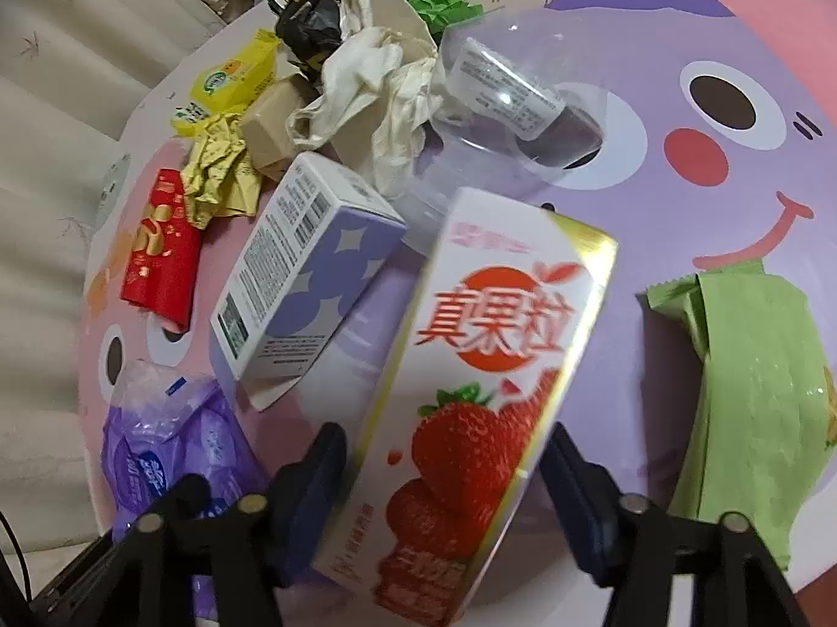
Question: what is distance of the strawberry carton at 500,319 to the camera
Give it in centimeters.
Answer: Its depth is about 9.9 cm.

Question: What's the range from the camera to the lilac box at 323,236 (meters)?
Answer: Approximately 0.108 m.

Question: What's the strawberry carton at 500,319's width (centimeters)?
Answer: 4.8 cm

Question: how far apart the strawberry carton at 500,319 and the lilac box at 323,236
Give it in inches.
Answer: My estimate is 2.3 in.

